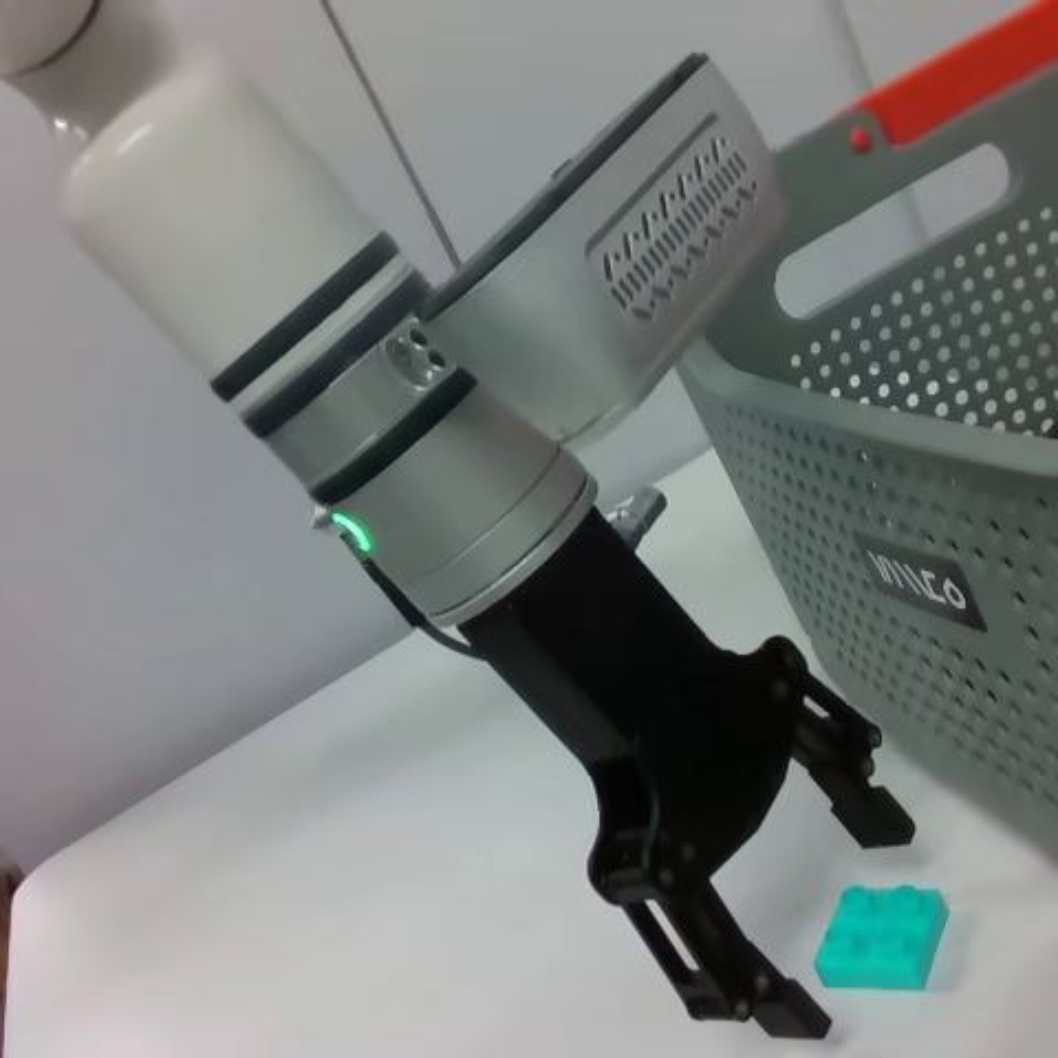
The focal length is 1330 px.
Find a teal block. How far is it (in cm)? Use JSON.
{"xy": [880, 937], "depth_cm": 38.2}
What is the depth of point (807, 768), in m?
0.400
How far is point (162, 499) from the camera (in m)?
0.727
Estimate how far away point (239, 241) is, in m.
0.311
